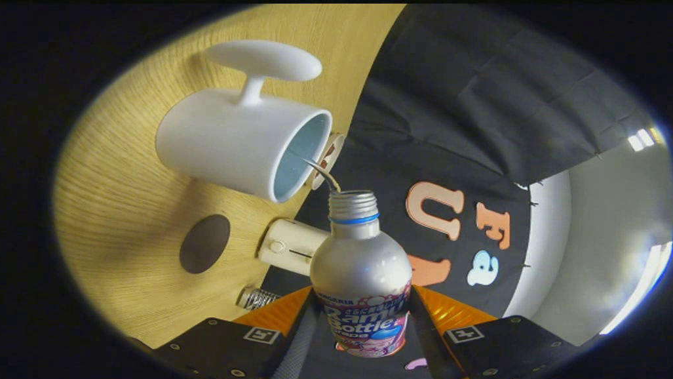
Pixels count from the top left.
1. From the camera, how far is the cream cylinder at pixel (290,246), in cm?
47.5 centimeters.
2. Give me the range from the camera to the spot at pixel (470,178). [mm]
870 millimeters.
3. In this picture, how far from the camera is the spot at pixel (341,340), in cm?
11.8 centimeters.
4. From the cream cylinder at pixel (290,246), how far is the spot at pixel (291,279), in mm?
341 millimeters.
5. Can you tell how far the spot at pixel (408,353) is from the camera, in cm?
61.4 centimeters.
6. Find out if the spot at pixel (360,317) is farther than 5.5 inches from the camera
No.
